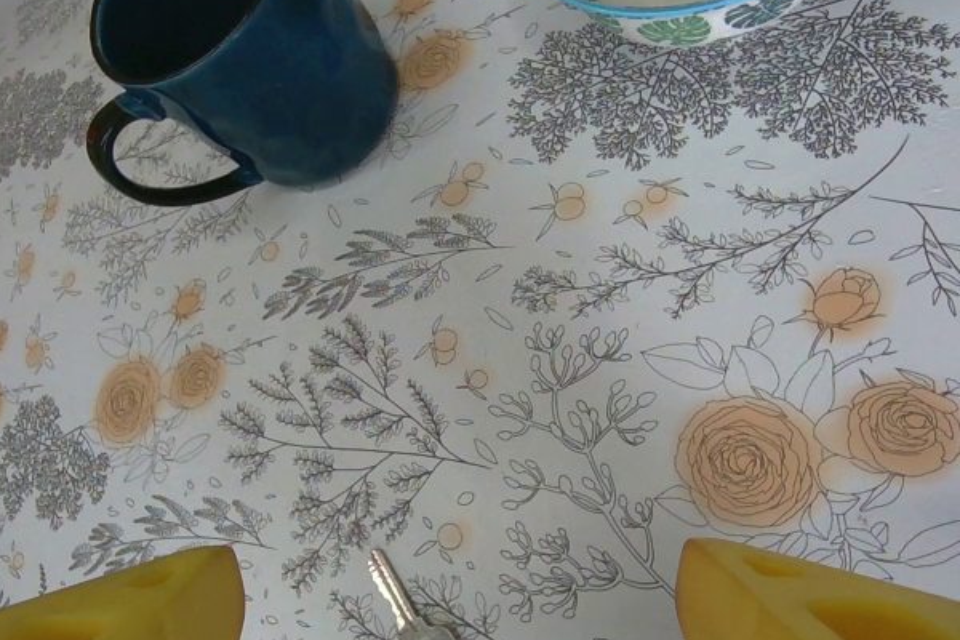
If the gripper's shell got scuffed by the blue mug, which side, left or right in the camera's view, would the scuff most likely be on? Left
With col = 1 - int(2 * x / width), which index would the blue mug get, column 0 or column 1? Column 1
